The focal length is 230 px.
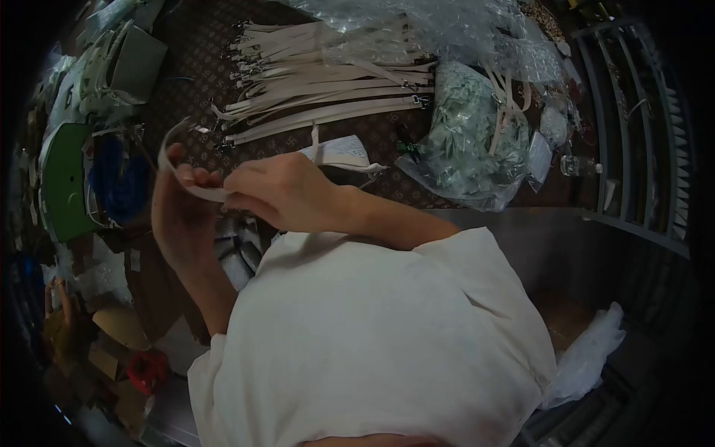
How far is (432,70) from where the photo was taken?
18.24 inches

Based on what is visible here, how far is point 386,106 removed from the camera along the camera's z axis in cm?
47.5

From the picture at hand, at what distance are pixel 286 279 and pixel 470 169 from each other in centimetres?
47.8

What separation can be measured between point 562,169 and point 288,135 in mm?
893

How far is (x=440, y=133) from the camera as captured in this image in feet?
1.474

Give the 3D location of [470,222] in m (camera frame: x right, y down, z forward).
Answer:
(0.785, -0.006, 1.458)

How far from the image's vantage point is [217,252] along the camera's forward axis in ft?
3.705

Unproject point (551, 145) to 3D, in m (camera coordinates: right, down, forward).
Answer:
(0.643, -0.261, 0.520)

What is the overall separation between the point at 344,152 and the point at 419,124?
0.236m

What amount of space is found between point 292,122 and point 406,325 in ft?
1.573

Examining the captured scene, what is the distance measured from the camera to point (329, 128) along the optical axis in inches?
18.78

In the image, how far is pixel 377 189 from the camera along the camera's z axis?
0.527m

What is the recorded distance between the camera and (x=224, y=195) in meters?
0.183

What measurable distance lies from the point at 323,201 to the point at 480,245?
0.166 m

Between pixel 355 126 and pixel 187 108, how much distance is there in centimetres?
46.1

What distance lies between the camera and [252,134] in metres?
0.465

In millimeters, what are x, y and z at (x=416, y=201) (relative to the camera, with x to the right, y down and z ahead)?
(143, -53, 543)

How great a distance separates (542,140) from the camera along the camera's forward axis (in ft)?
1.677
